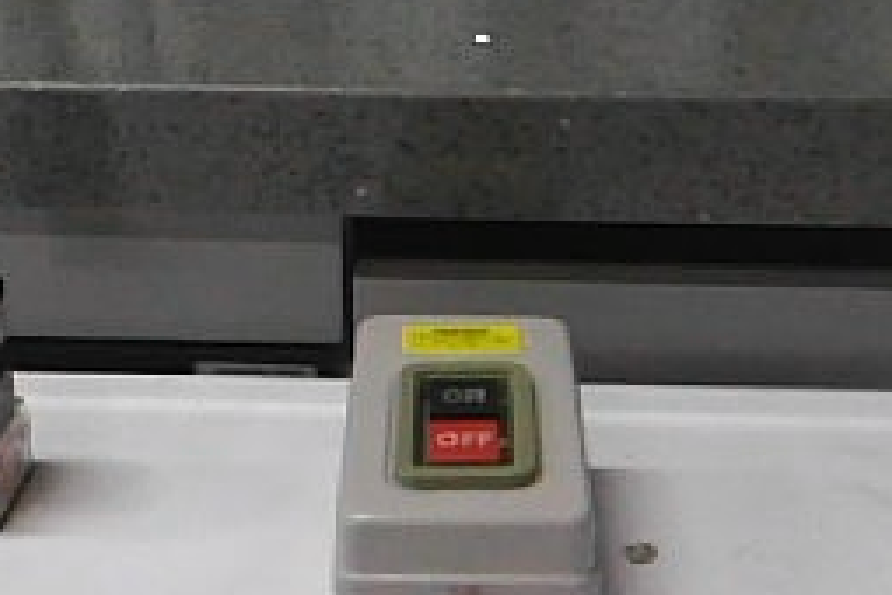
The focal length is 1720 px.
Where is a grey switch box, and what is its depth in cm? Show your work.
Pixel: (466, 582)
Edge pixels: (341, 502), (589, 502)
Size in pixels = 589 - 341 = 248 px
True size ≈ 5.5 cm
Distance = focal length · true size / size in pixels = 1720 · 5.5 / 248 = 38.1 cm
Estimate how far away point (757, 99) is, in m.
0.480
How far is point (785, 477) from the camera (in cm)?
48.6
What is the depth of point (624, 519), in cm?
46.7
